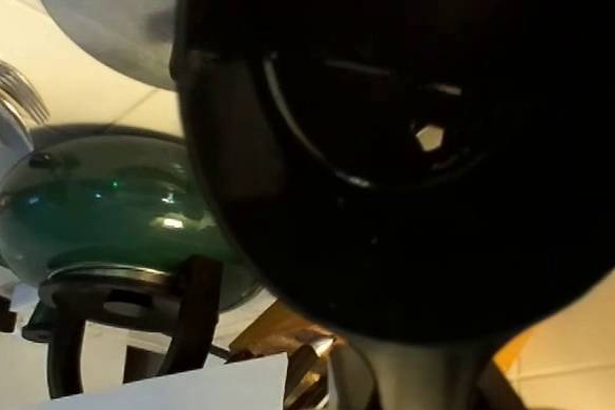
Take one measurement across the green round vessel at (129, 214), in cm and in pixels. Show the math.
Physical size ≈ 10.1 cm
Opposite edges: (122, 271), (139, 136)
Size in pixels = √((139 - 122)² + (271 - 136)²) = 136 px
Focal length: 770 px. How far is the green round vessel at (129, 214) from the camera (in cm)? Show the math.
Distance from the camera = focal length · physical size / size in pixels = 770 · 10.1 / 136 = 57.2 cm
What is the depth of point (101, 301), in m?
0.605
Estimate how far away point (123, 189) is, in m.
0.520
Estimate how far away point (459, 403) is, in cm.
14.3
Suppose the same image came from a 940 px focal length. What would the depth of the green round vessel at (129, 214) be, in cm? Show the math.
Distance from the camera = focal length · physical size / size in pixels = 940 · 10.1 / 136 = 69.8 cm
